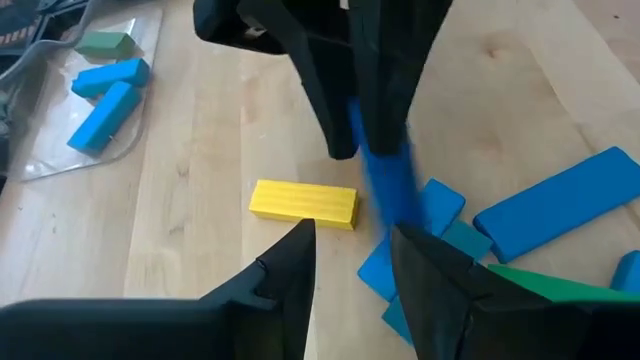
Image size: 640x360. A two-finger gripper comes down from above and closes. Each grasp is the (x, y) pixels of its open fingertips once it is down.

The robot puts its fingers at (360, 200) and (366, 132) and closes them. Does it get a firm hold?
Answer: No

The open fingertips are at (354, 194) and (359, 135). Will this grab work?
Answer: No

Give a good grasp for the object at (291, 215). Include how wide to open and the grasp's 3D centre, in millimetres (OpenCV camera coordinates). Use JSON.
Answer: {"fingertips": [[297, 239], [313, 176]], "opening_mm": 47, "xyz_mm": [-12, 16, 225]}

